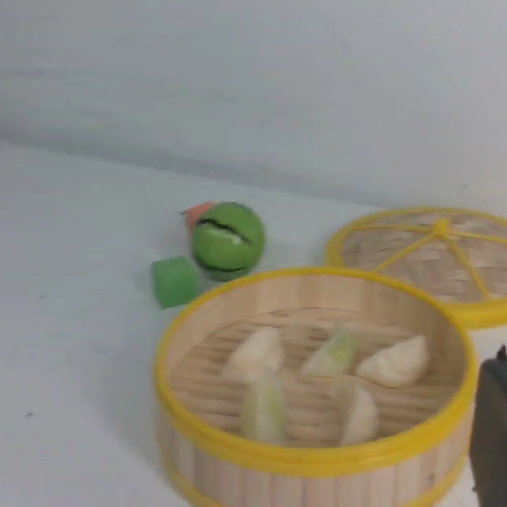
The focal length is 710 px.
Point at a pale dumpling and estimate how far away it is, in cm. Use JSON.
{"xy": [263, 402], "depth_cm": 48.3}
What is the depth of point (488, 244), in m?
0.679
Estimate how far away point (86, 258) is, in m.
0.771
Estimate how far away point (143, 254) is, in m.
0.770
